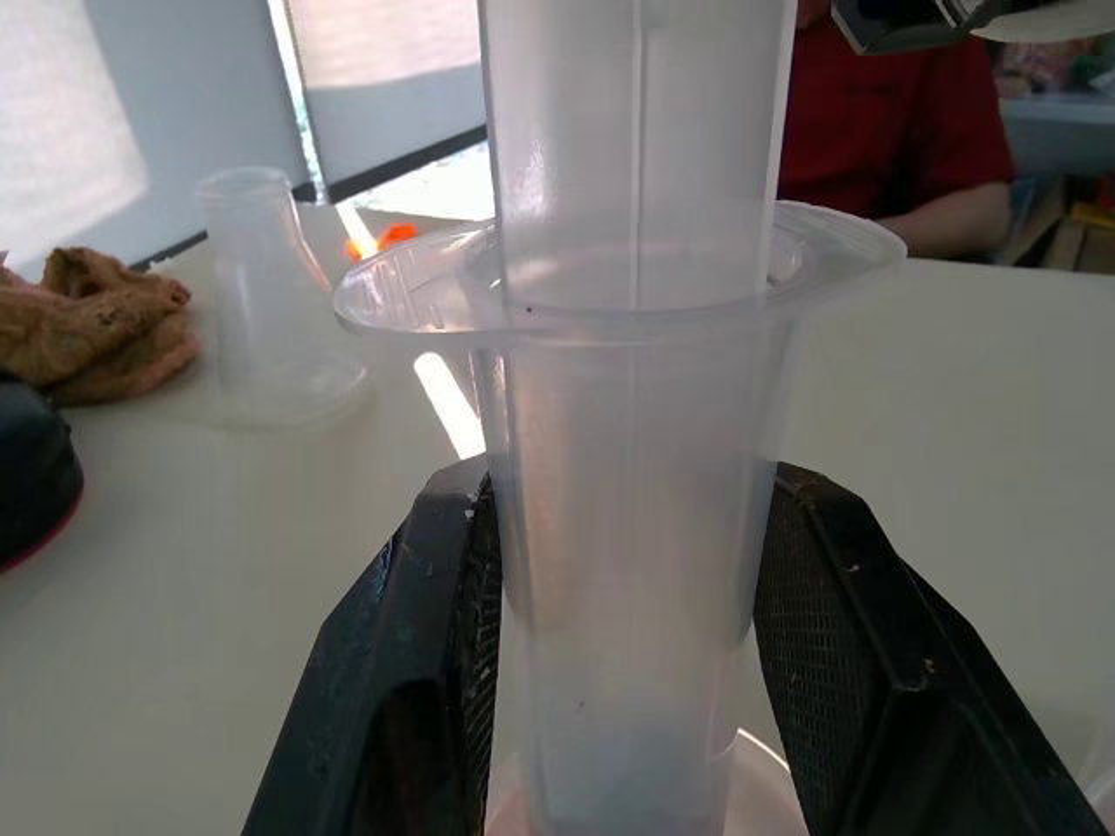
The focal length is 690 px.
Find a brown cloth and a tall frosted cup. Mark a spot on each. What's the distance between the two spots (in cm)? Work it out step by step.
Brown cloth: pixel (105, 324), depth ≈ 42.3 cm
Tall frosted cup: pixel (263, 295), depth ≈ 38.2 cm
Offset across the image ≈ 11.7 cm
Depth offset = 42.3 - 38.2 = 4.1 cm
Straight-line distance = √(offset across the image² + depth offset²) = √(11.7² + 4.1²) = 12.4 cm
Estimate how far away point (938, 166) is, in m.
0.863
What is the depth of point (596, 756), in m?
0.097
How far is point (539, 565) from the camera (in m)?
0.086
